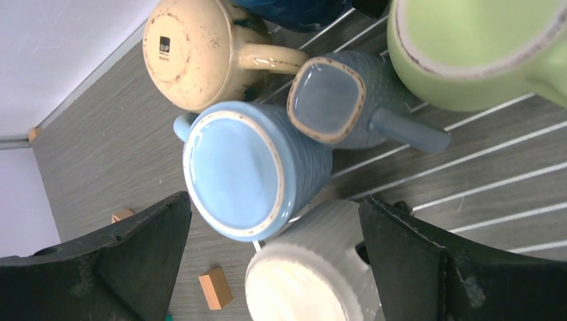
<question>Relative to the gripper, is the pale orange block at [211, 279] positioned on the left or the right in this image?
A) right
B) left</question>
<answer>B) left</answer>
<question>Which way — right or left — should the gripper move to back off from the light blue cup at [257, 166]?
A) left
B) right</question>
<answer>B) right</answer>
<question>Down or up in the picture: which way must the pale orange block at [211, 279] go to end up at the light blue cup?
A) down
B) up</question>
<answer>B) up</answer>
